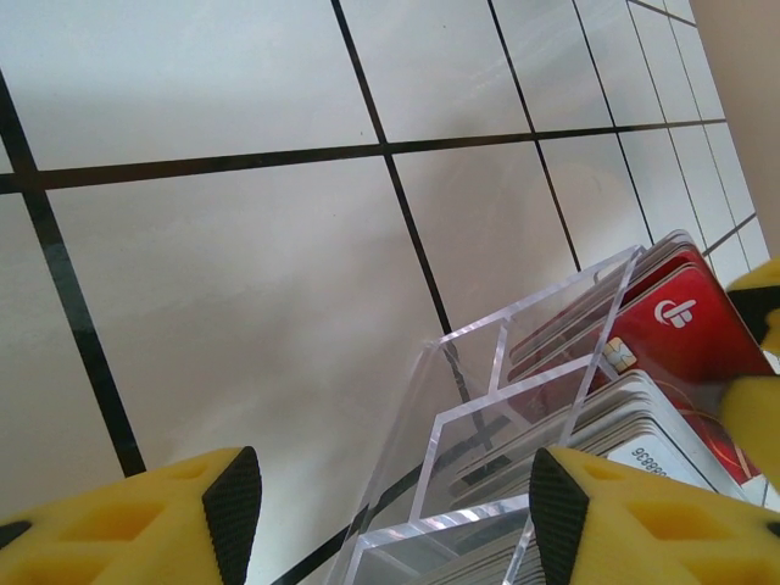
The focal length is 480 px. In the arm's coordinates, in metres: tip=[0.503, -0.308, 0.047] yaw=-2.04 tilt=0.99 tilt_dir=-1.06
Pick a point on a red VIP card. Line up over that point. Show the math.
Red VIP card: pixel (680, 332)
Going straight down, the gripper lands at: (302, 465)
Error right in the image: about 0.060 m
Error up in the image: about 0.030 m
Image right, in the arm's axes = (cos(yaw), sin(yaw)) = (cos(-2.04), sin(-2.04)) = (-0.452, -0.892)
Image up, in the arm's axes = (-sin(yaw), cos(yaw)) = (0.892, -0.452)
Move = error right * image right + error up * image up = 0.060 * (-0.452, -0.892) + 0.030 * (0.892, -0.452) = (0.000, -0.067) m
Goal = tip + move = (0.503, -0.308) + (0.000, -0.067) = (0.503, -0.375) m
Distance to move = sqrt(0.000^2 + (-0.067)^2) = 0.067 m
Lined up to begin with (within 0.02 m)? 0.067 >= 0.02, so no
